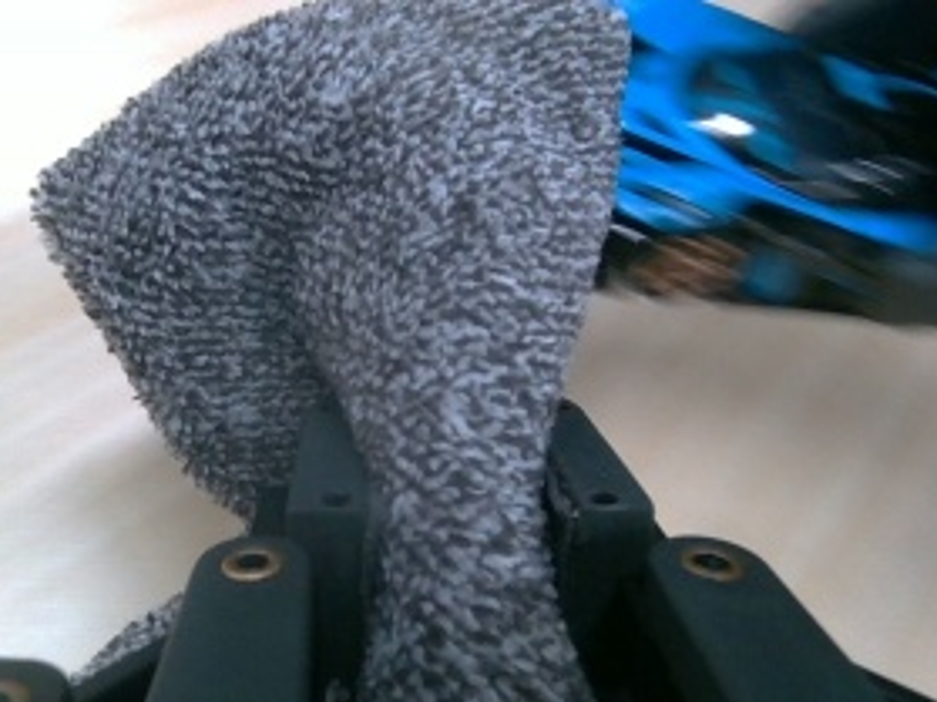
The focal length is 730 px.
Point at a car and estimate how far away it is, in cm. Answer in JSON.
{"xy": [844, 186], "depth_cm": 13.9}
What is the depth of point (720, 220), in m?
0.129
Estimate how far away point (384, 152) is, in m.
0.089
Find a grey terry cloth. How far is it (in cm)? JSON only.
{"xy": [324, 220], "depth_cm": 9.2}
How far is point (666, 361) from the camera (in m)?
0.233
